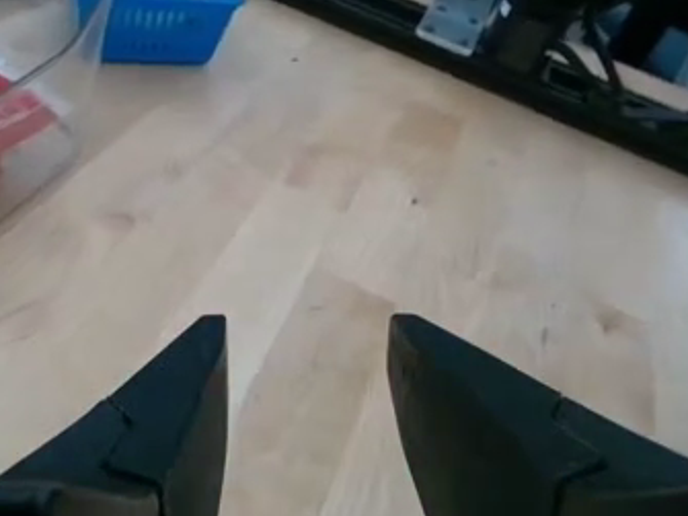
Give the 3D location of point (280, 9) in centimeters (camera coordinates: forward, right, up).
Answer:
(55.4, -5.5, 21.2)

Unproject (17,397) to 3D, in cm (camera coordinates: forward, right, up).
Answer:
(25.0, -12.9, -5.6)

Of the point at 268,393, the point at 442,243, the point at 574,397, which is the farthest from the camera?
the point at 442,243

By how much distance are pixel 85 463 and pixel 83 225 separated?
28.5 cm

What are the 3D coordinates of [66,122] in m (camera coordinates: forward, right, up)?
(0.324, -0.143, 0.070)

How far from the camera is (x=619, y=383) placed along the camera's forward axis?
371 mm

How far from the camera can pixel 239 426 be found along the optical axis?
27.7 centimetres

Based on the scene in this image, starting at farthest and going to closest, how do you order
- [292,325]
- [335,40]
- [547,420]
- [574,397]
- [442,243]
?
1. [335,40]
2. [442,243]
3. [574,397]
4. [292,325]
5. [547,420]

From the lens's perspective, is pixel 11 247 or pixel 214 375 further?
pixel 11 247

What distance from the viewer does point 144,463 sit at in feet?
0.198

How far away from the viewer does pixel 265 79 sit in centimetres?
46.9

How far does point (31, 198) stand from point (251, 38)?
0.814 ft

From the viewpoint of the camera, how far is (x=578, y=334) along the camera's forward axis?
388 millimetres

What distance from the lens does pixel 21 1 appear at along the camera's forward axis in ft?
1.449

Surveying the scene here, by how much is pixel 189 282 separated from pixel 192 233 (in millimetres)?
35

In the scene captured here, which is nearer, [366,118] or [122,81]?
[122,81]

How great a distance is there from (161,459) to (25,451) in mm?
210

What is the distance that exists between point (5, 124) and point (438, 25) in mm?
388

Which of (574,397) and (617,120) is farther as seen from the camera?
(617,120)

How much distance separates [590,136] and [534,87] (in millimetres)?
59

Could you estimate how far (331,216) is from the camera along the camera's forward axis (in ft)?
1.273

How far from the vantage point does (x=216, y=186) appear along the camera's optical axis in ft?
1.228

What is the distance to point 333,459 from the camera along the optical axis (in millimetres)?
282
